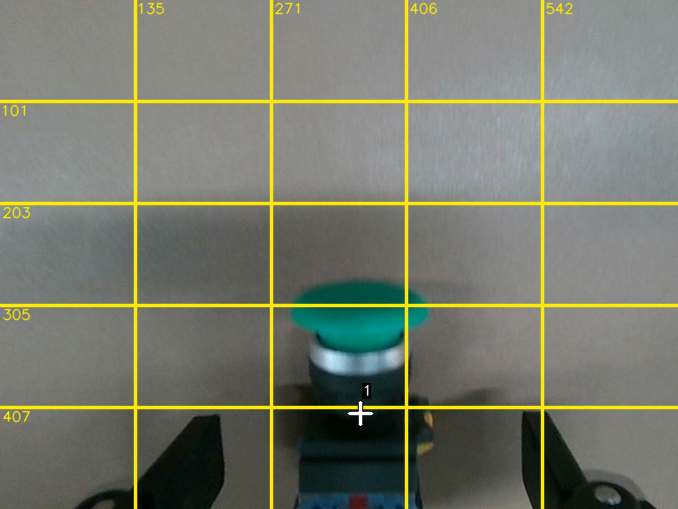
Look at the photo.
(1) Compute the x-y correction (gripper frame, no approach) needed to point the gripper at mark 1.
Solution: 0.002 m to the left; 0.014 m up
